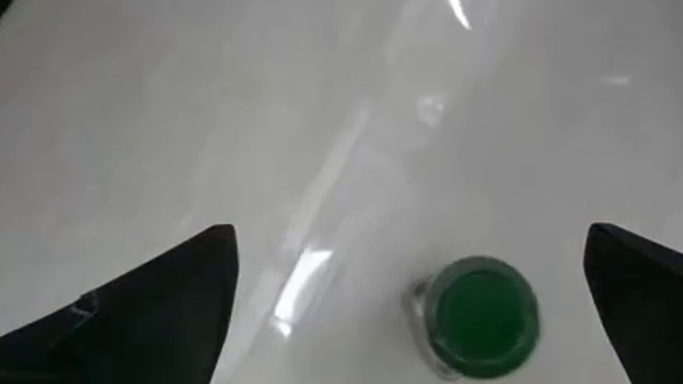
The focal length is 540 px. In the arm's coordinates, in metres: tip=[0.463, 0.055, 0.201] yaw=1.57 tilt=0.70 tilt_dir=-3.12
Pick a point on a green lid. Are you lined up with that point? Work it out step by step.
Green lid: pixel (484, 317)
Going straight down, the gripper lands at: (400, 318)
Error right in the picture ≈ 0.028 m
Error up in the picture ≈ -0.006 m
Picture right, in the arm's axes = (cos(yaw), sin(yaw)) = (cos(1.57), sin(1.57)) = (0.001, 1.000)
Picture up, in the arm's axes = (-sin(yaw), cos(yaw)) = (-1.000, 0.001)
Move = error right · picture right + error up · picture up = 0.028 · (0.001, 1.000) + (-0.006) · (-1.000, 0.001) = (0.006, 0.028) m
Target = tip + move = (0.463, 0.055) + (0.006, 0.028) = (0.469, 0.083) m
Length of the move = √(0.006² + 0.028²) = 0.029 m
Lined up (within 0.02 m)? 0.029 ≥ 0.02, so no
